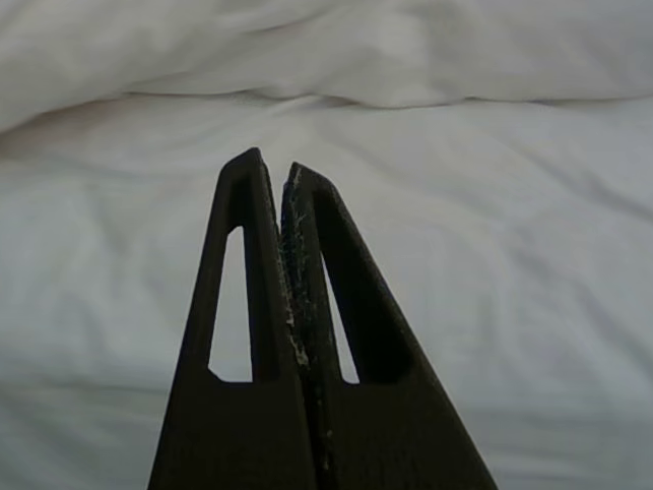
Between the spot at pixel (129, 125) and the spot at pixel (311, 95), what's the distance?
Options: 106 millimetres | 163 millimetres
163 millimetres
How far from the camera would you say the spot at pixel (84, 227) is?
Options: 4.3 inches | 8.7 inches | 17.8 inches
17.8 inches
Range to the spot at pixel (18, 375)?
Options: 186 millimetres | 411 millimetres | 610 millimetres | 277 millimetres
411 millimetres
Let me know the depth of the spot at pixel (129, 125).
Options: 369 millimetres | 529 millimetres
529 millimetres
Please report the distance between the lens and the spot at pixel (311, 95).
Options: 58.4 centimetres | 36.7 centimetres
58.4 centimetres
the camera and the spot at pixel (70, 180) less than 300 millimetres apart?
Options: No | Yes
No
